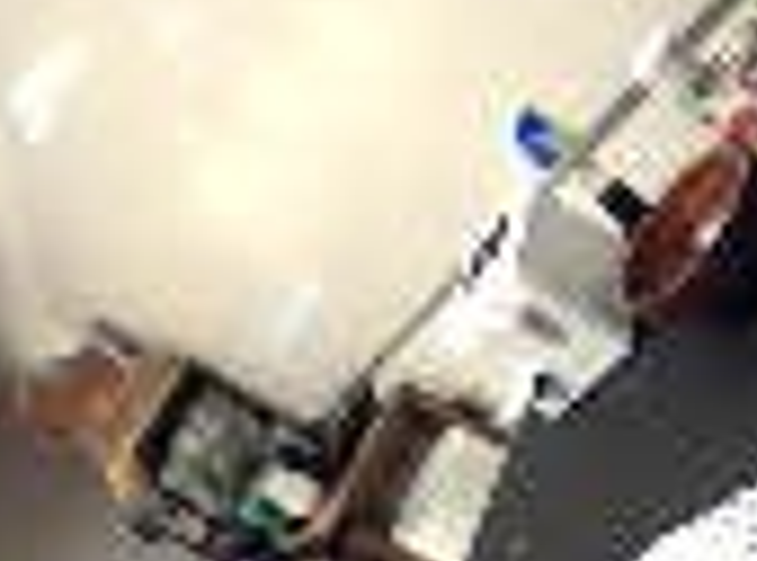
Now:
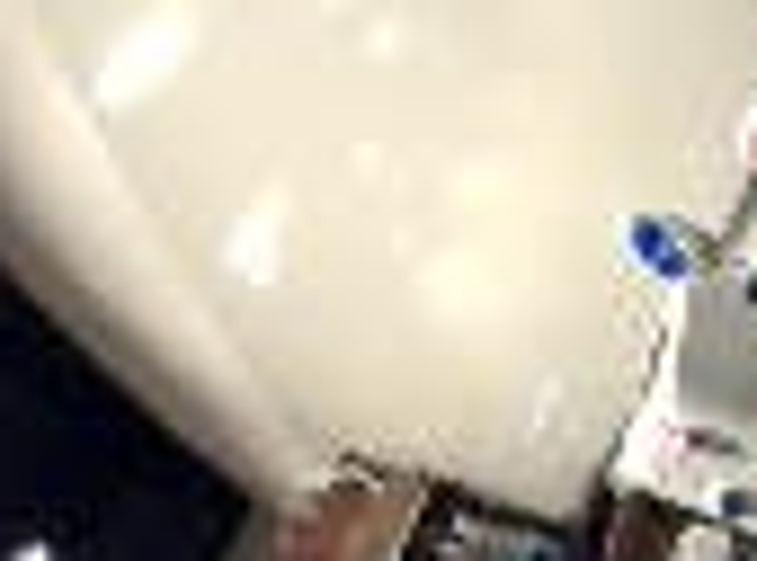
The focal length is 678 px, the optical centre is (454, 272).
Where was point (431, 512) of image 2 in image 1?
[182, 392]
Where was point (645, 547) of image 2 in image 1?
[398, 454]
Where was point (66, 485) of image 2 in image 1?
out of view
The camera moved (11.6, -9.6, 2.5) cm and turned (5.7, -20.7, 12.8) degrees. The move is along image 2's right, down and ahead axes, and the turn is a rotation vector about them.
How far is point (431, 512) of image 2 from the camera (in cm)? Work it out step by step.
In image 1: (182, 392)
Lens distortion: too large to triangulate
Depth by eye ≈ 256.5 cm
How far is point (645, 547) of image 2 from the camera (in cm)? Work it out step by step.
In image 1: (398, 454)
Lens distortion: too large to triangulate
Depth by eye ≈ 147.5 cm
